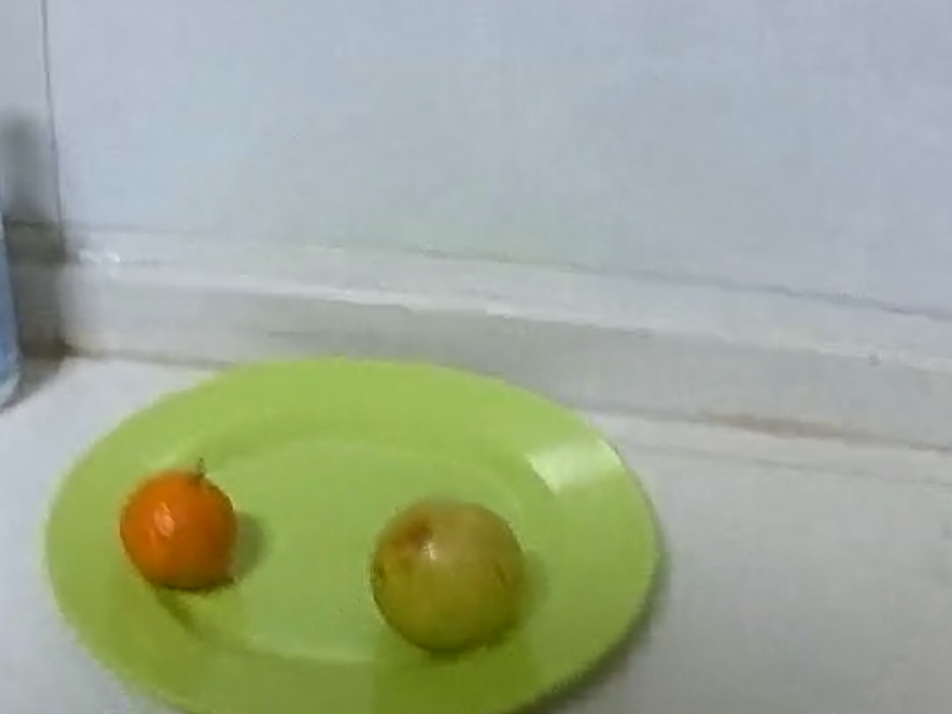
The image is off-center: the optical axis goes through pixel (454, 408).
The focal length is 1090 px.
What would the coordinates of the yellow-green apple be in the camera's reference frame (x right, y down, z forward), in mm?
(-7, 40, 329)
